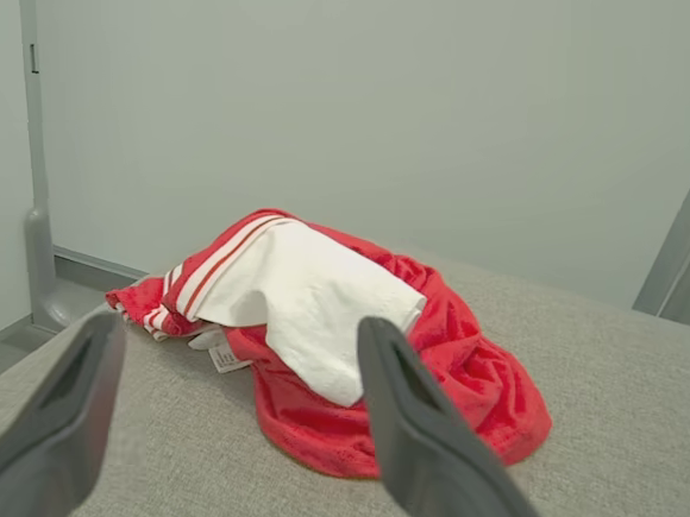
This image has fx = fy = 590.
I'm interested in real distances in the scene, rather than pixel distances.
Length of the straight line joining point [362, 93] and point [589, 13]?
Around 273 mm.
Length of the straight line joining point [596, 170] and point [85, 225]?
Around 805 mm.
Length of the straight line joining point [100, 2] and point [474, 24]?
Around 541 mm.
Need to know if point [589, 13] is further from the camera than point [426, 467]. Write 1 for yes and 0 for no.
1
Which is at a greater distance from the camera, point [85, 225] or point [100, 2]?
Point [85, 225].
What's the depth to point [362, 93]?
Around 836 mm.
